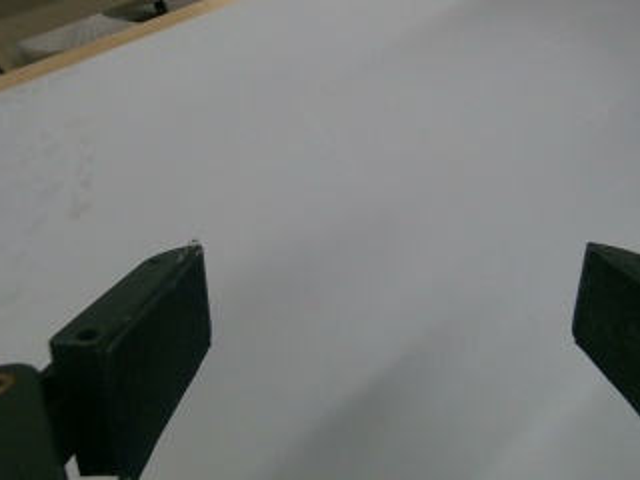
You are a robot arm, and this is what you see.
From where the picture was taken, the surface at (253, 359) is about 16.9 centimetres away.
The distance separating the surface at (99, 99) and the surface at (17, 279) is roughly 15.8 centimetres.
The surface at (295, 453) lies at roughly 14.5 centimetres from the camera.
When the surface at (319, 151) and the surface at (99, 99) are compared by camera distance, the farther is the surface at (99, 99).
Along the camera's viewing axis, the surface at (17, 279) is 21.6 centimetres out.
